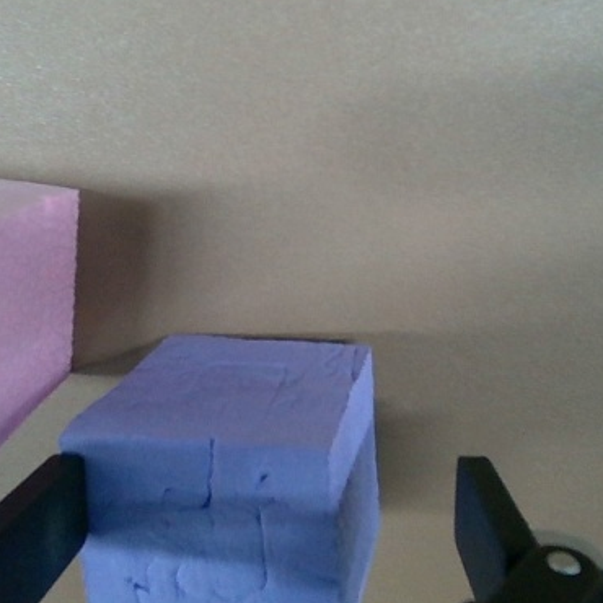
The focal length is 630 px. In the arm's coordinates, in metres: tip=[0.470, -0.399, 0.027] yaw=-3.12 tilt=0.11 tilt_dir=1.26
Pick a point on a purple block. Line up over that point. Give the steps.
Purple block: at (225, 488)
Spot straight below the gripper: (271, 488)
Offset right in the image ≈ -0.008 m
Offset up in the image ≈ 0.015 m
Image right, in the arm's axes = (cos(yaw), sin(yaw)) = (cos(-3.12), sin(-3.12)) = (-1.000, -0.022)
Image up, in the arm's axes = (-sin(yaw), cos(yaw)) = (0.022, -1.000)
Move = offset right × image right + offset up × image up = -0.008 × (-1.000, -0.022) + 0.015 × (0.022, -1.000) = (0.008, -0.015) m
Goal = tip + move = (0.470, -0.399) + (0.008, -0.015) = (0.478, -0.414) m
Length of the move = √(0.008² + (-0.015)²) = 0.017 m
Already lined up (within 0.02 m)? 0.017 < 0.02, so yes
